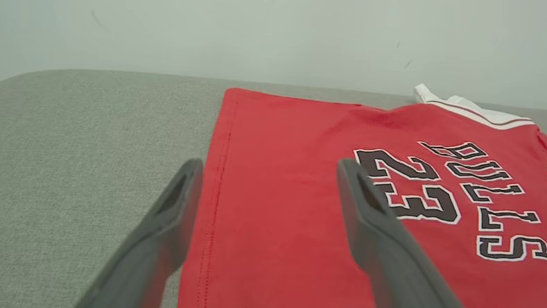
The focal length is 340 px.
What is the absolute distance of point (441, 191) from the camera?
12.31 inches

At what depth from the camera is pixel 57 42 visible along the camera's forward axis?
23.24 inches

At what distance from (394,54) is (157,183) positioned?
542mm

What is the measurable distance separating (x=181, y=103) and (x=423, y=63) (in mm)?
501

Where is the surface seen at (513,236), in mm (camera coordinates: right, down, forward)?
(197, 68, 283)

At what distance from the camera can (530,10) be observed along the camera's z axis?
0.617m

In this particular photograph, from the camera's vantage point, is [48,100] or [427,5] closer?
[48,100]

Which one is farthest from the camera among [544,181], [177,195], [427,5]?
[427,5]

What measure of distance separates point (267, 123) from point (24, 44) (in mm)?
525

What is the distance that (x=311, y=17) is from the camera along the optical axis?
599mm

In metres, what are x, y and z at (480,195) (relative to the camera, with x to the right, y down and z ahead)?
(0.189, 0.038, 0.315)

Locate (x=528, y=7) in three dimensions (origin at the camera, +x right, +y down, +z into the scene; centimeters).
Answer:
(47.6, -27.2, 61.5)

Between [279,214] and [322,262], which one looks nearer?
[322,262]

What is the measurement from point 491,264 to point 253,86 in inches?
13.98

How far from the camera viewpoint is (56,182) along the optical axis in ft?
0.900

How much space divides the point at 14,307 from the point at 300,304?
0.575 feet

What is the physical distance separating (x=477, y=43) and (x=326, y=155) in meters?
0.517

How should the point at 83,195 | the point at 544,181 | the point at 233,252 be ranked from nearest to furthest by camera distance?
the point at 233,252 < the point at 83,195 < the point at 544,181

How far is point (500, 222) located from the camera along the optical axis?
29.2 cm

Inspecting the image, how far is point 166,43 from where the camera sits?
609mm

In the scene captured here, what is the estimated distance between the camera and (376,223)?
86 mm

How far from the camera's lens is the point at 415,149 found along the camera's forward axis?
1.188 ft

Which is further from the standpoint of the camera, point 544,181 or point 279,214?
point 544,181
